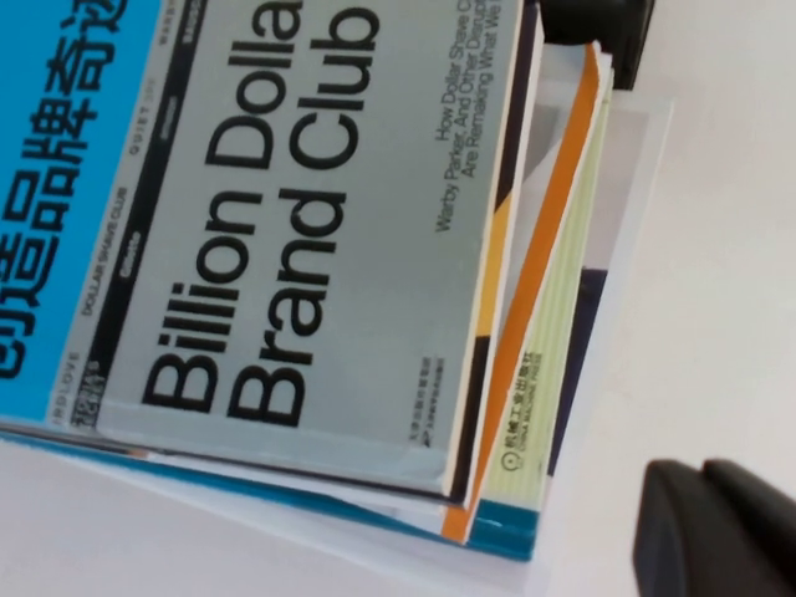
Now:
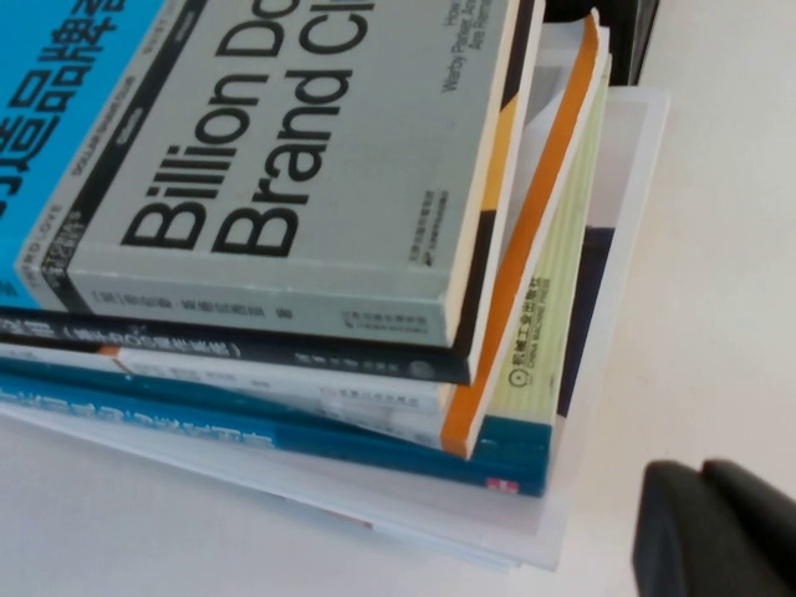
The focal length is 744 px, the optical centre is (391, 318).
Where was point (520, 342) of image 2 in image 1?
[512, 423]
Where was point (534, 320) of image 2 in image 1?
[525, 399]
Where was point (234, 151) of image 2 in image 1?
[236, 293]
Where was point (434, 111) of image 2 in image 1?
[429, 255]
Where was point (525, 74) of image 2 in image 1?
[520, 154]
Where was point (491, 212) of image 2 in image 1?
[486, 337]
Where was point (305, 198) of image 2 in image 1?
[309, 357]
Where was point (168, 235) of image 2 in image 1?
[185, 394]
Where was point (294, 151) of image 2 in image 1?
[294, 297]
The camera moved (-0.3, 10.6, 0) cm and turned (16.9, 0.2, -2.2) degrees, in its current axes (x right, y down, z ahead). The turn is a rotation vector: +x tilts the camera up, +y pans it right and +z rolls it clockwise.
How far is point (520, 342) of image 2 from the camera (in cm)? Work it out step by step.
In image 1: (512, 423)
Lens distortion: small
With the camera's turn undone = (512, 423) rotated by (-16.9, -0.2, 2.2) degrees = (511, 669)
Shift in y = 669 − 342 = 327 px
Pixels from centre = 669 − 318 = 351 px
Depth = (focal length × move down − pixels from centre × move ahead) ÷ shift = (744 × 10.6 − 351 × 0) ÷ 327 = (7886.4 − 0) ÷ 327 = 7886.4 ÷ 327 = 24.1 cm
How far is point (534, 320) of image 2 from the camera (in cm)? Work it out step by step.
In image 1: (525, 399)
Lens distortion: small
With the camera's turn undone = (525, 399) rotated by (-16.9, -0.2, 2.2) degrees = (525, 641)
Shift in y = 641 − 320 = 321 px
Pixels from centre = 641 − 318 = 323 px
Depth = (focal length × move down − pixels from centre × move ahead) ÷ shift = (744 × 10.6 − 323 × 0) ÷ 321 = (7886.4 − 0) ÷ 321 = 7886.4 ÷ 321 = 24.6 cm
